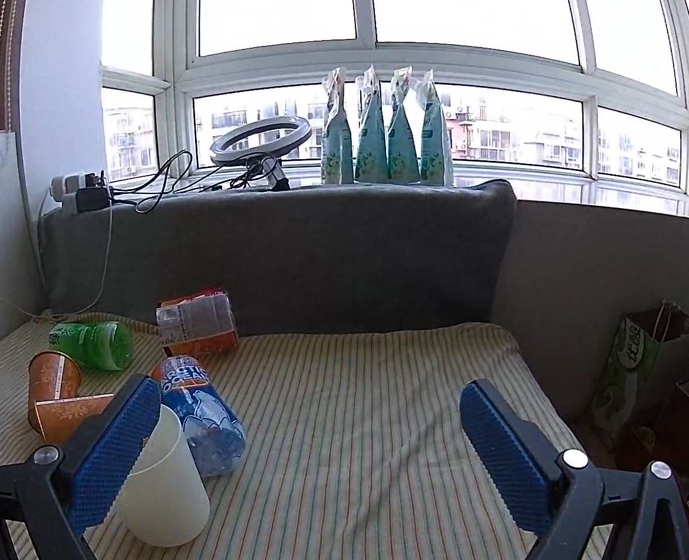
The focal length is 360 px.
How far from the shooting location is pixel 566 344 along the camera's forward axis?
55.9cm

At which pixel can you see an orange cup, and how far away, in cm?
(53,378), 28.7 cm

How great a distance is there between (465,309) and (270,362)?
303 millimetres

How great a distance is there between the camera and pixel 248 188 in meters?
0.531

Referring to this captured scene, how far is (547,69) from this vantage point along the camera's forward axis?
3.390 ft

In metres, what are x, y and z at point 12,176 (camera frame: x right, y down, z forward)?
(-0.654, -0.209, 0.474)

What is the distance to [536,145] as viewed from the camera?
3.921 ft

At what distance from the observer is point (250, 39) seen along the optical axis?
3.542 feet

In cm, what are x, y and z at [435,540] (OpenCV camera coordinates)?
(7.1, 18.6, 20.7)

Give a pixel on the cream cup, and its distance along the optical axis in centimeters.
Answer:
(165,493), 17.8 centimeters

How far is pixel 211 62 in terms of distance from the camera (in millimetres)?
1082

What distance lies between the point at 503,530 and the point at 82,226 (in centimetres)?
71.9

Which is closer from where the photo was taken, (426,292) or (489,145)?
(426,292)

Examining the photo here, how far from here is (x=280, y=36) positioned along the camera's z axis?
3.528 ft

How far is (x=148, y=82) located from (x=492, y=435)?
1.310m

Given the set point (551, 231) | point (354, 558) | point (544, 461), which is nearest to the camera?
point (544, 461)

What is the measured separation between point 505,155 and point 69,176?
53.36 inches

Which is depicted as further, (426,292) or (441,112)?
(441,112)

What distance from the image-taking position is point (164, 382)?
301 millimetres
